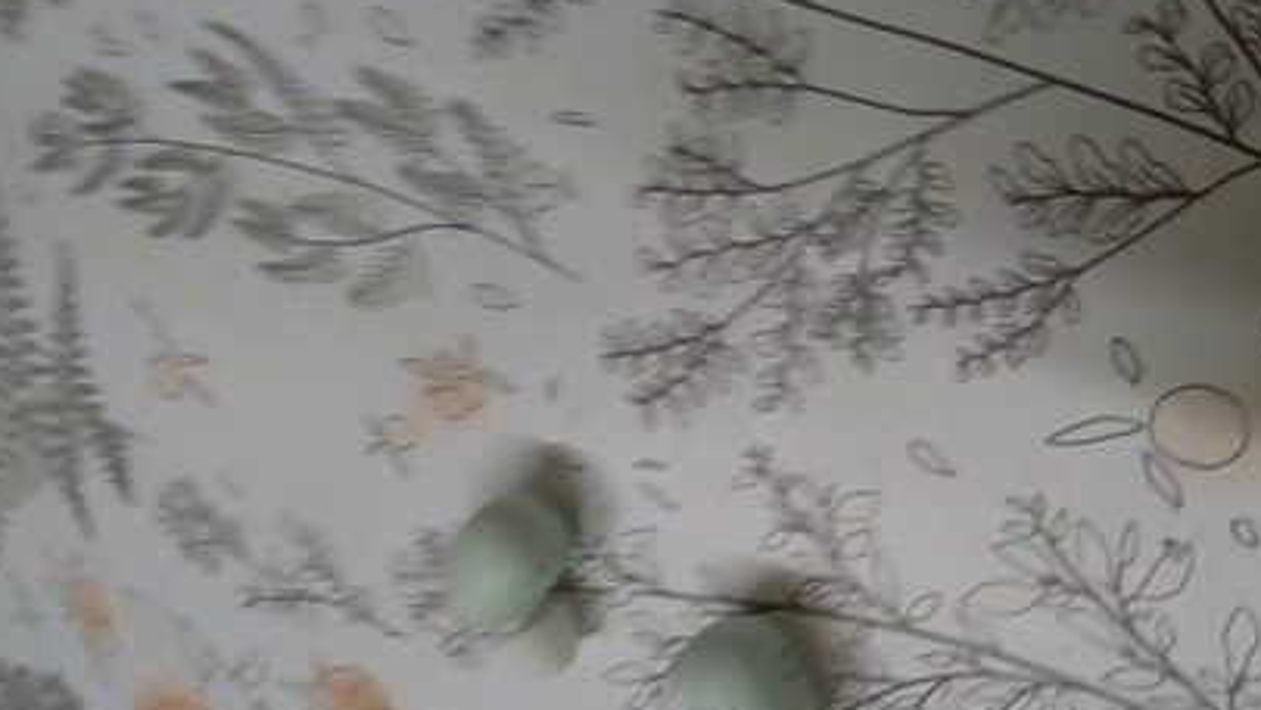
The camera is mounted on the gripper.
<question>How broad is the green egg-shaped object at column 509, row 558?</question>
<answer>Approx. 15mm.</answer>
